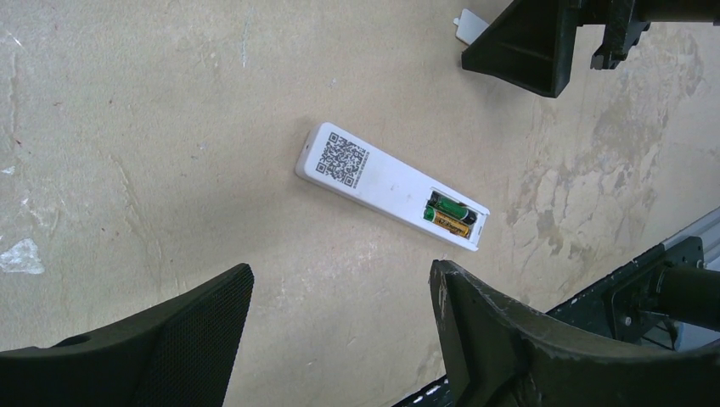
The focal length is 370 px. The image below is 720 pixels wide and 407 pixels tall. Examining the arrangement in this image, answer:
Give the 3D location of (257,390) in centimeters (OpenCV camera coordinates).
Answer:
(-6.8, 11.5, 22.6)

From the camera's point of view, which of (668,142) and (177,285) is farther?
(668,142)

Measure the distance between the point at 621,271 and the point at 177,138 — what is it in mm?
450

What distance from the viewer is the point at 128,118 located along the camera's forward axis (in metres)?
0.19

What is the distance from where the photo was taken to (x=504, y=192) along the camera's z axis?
31.4 centimetres

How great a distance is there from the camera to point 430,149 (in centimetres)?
27.6

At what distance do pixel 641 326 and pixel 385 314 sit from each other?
0.33m

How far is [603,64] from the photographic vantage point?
0.705 ft

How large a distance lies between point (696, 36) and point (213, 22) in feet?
1.86

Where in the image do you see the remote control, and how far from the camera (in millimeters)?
(373, 178), 230 millimeters

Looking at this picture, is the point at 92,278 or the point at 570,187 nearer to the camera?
the point at 92,278

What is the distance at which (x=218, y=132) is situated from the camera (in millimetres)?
208

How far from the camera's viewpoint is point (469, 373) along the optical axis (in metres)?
0.10

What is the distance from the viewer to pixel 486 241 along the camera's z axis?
0.31 meters

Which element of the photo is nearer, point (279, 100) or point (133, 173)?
point (133, 173)

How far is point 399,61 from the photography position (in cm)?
25.9

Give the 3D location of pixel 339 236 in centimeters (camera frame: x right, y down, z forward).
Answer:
(-1.8, 2.0, 24.5)
